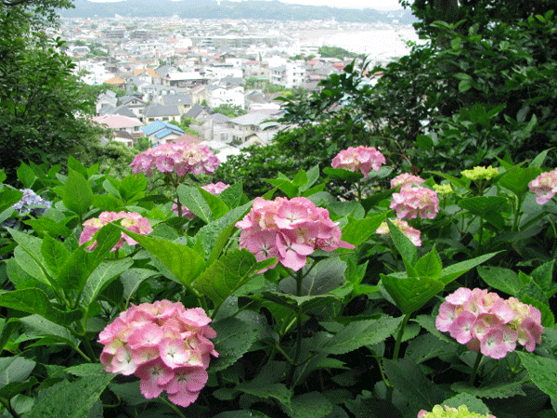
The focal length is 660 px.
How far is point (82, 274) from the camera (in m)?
0.878
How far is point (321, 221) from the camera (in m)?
0.874
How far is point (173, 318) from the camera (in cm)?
85.7
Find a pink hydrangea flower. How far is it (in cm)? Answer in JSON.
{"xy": [288, 230], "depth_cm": 87.0}
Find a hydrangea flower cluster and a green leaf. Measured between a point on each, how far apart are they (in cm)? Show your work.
Hydrangea flower cluster: pixel (161, 348), depth ≈ 84.7 cm
Green leaf: pixel (173, 256), depth ≈ 86.2 cm
Gap in the image plane ≈ 11.8 cm
Depth gap = 86.2 - 84.7 = 1.5 cm
Distance = √(gap in the image plane² + depth gap²) = √(11.8² + 1.5²) = 11.9 cm
